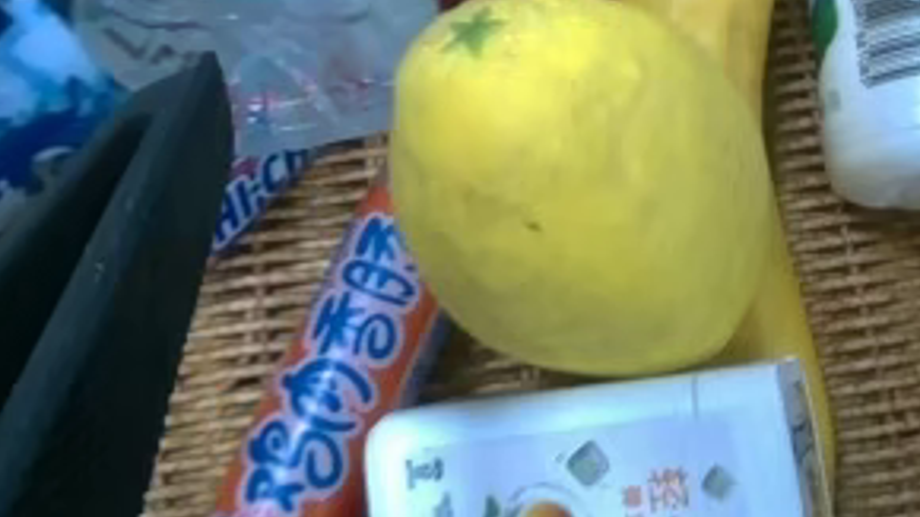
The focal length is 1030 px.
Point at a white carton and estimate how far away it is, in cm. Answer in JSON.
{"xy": [601, 509], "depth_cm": 17.6}
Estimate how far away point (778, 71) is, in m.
0.274
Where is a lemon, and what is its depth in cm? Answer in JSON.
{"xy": [578, 160], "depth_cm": 15.6}
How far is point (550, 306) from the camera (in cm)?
16.6
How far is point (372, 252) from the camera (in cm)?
21.7
